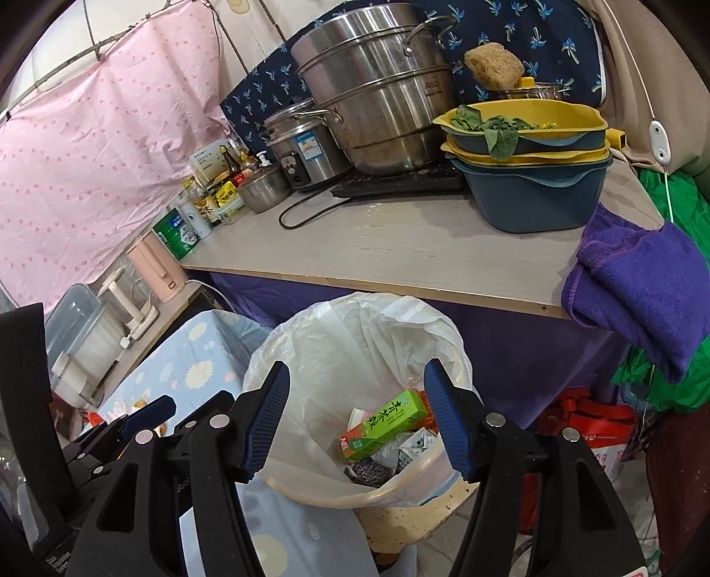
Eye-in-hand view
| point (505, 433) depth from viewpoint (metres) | 0.067 |
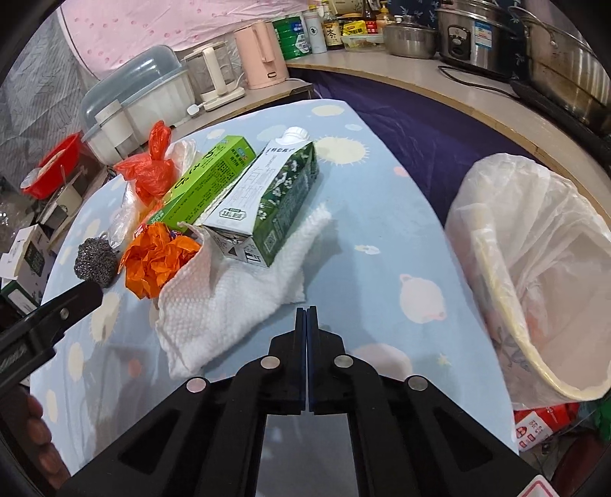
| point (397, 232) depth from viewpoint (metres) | 0.183 |
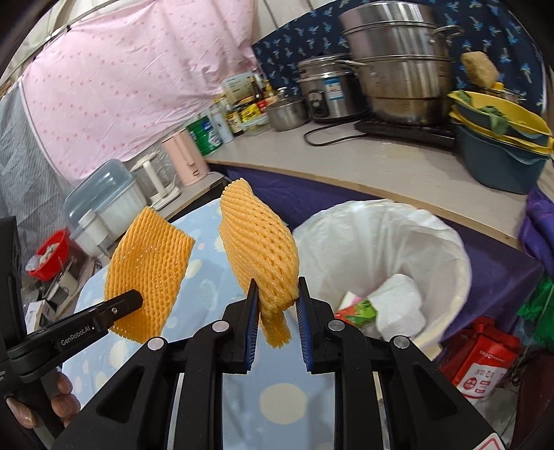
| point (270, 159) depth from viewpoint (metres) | 0.598 |
